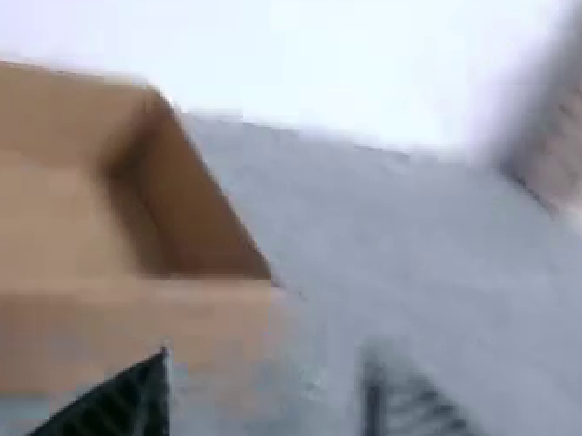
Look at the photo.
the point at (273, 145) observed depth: 51.3 cm
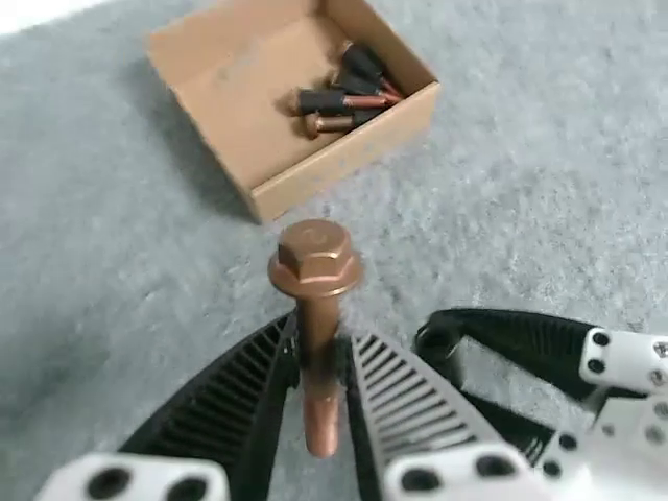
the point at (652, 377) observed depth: 15.1 cm
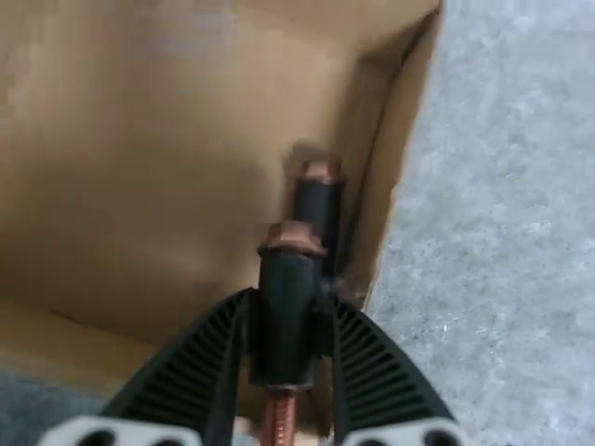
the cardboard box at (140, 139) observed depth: 17.1 cm
